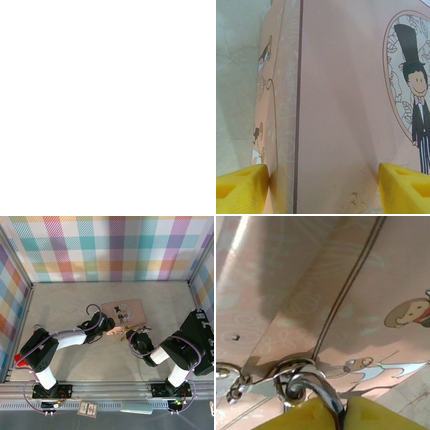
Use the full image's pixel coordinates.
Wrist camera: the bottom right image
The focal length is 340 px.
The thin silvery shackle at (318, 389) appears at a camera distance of 3.7 in.
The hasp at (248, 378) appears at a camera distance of 4.2 in.
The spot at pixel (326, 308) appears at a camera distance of 3.2 in.
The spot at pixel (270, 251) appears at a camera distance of 2.4 in.
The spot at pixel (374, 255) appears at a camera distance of 2.7 in.
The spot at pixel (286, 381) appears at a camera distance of 4.1 in.
